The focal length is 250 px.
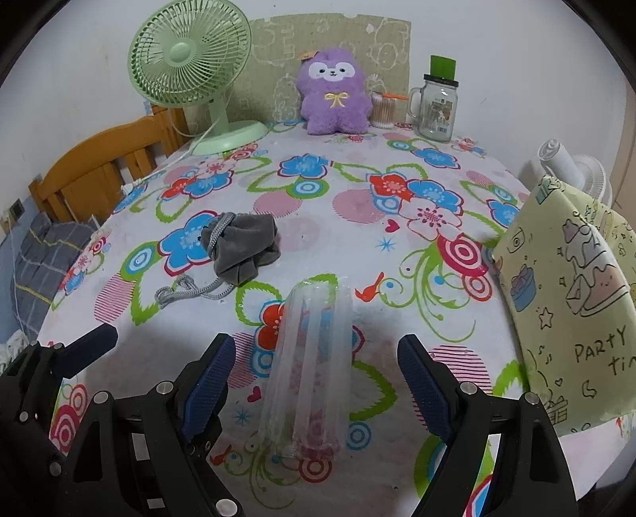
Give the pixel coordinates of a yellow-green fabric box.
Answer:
(565, 286)

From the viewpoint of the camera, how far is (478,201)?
0.826 feet

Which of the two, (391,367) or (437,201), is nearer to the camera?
(391,367)

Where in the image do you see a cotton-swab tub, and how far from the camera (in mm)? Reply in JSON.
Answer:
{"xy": [383, 111], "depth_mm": 419}

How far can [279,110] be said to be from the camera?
1.618ft

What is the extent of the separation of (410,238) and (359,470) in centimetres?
18.6

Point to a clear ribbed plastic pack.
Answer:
(309,358)

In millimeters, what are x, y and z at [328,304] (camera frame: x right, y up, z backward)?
(9, -22, -164)

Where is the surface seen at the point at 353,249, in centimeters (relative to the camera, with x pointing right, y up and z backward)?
(3.1, 1.9, -20.1)

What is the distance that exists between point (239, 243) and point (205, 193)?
0.548 feet

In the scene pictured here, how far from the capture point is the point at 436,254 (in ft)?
0.637

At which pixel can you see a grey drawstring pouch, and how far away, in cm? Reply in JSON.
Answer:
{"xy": [243, 247], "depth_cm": 17.0}

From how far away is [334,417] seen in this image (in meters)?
0.114

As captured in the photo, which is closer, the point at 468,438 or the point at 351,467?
the point at 468,438

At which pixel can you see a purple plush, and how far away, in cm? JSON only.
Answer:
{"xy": [334, 95], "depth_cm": 36.4}

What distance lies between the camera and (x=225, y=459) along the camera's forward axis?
100 millimetres

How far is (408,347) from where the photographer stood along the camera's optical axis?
0.331 ft

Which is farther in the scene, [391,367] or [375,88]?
[375,88]

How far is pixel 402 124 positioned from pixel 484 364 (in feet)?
1.800

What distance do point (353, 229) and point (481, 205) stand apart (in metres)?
0.179

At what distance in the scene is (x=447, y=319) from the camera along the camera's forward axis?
15.2 cm

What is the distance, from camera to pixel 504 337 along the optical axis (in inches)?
5.38

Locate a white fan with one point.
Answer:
(572, 167)
